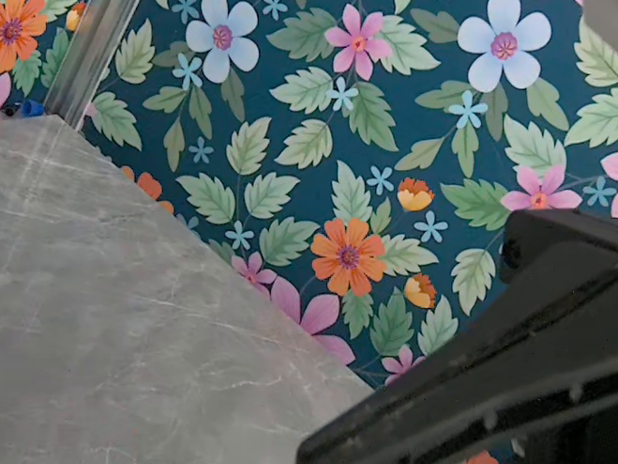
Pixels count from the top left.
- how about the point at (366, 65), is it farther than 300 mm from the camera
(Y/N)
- Y
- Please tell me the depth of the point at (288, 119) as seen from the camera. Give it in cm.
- The point at (288, 119) sits about 70.4 cm away.
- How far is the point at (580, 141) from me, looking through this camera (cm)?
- It's about 60.7 cm away.
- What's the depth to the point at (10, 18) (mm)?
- The depth is 630 mm.
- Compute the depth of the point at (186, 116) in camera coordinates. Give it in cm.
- I'd estimate 74.2 cm.
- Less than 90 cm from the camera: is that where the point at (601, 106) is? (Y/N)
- Y
